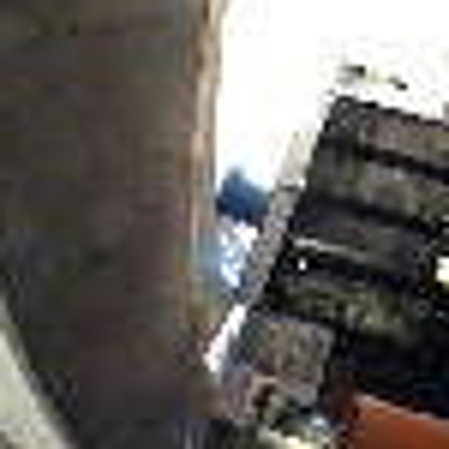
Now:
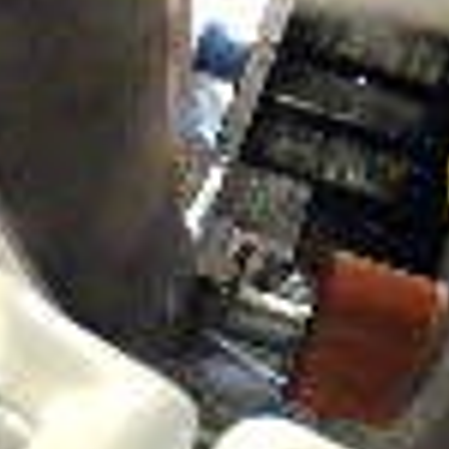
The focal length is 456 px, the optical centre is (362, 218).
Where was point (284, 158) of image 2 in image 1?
[306, 300]
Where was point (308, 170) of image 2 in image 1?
[330, 314]
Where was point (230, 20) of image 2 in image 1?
[252, 165]
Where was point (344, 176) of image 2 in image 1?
[366, 319]
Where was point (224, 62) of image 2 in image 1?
[247, 205]
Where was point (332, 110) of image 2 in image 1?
[353, 251]
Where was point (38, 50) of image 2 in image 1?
[66, 195]
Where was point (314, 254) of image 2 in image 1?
[337, 399]
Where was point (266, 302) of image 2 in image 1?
[287, 445]
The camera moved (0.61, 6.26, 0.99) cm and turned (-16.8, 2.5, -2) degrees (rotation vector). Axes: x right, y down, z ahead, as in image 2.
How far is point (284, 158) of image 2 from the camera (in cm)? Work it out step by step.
Match in image 1: (306, 300)
Lens distortion: small
With the camera's turn undone = (306, 300) rotated by (16.8, -2.5, 2) degrees = (286, 163)
Parallax in y = 163 - 158 = 5 px, too small to triangulate
Depth by eye ≈ 373.1 cm
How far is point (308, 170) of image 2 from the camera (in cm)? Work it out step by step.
Match in image 1: (330, 314)
Lens distortion: small
With the camera's turn undone = (330, 314) rotated by (16.8, -2.5, 2) degrees = (310, 177)
Parallax in y = 177 - 170 = 7 px, too small to triangulate
Depth by eye ≈ 373.2 cm
